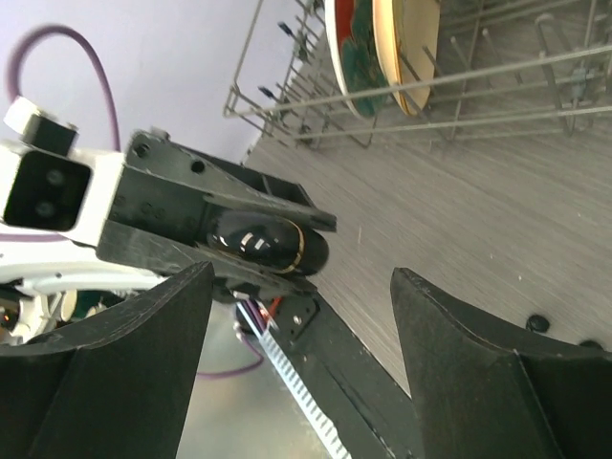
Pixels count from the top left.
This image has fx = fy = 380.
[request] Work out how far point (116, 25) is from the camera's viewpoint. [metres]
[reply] Along the camera's viewing axis, point (116, 25) is 0.551 m out.
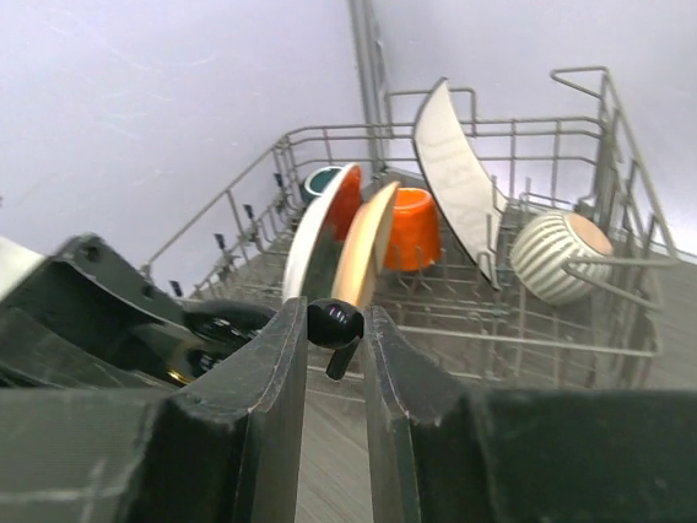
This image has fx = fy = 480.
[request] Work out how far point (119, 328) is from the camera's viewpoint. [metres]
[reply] Along the camera's viewing axis, point (119, 328) is 0.238 m out.
